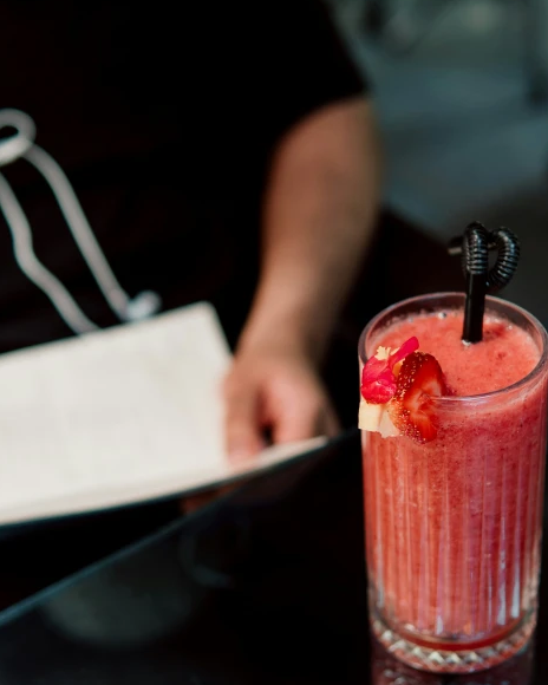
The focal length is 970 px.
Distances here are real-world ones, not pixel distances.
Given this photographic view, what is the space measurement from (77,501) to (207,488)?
0.31 ft

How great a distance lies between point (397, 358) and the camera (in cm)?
47

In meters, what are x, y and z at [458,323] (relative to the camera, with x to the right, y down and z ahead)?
(0.10, -0.01, 0.53)

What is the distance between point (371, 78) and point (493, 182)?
858mm

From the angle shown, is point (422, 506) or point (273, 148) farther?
point (273, 148)

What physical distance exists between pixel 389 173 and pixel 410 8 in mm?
1307

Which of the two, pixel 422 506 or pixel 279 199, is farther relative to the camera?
pixel 279 199

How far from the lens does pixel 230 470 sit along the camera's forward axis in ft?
2.34

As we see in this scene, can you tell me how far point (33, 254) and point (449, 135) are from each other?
201 cm

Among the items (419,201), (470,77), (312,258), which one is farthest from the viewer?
(470,77)

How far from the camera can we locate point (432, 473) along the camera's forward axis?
48cm

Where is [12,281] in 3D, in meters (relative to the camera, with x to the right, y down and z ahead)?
(-0.25, -0.06, 0.95)

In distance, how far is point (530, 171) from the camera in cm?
253

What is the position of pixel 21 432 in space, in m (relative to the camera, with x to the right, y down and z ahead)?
(-0.21, 0.08, 0.82)

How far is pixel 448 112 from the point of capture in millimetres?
2890

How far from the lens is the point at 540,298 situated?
2002mm

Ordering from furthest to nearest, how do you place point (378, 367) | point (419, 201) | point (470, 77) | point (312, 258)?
point (470, 77) > point (419, 201) > point (312, 258) > point (378, 367)

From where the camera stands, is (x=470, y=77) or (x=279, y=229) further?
(x=470, y=77)

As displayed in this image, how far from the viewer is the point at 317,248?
104cm

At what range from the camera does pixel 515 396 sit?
461 mm

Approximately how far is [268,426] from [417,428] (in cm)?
41

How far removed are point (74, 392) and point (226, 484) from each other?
19cm

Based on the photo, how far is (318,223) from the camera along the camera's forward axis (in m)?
1.07
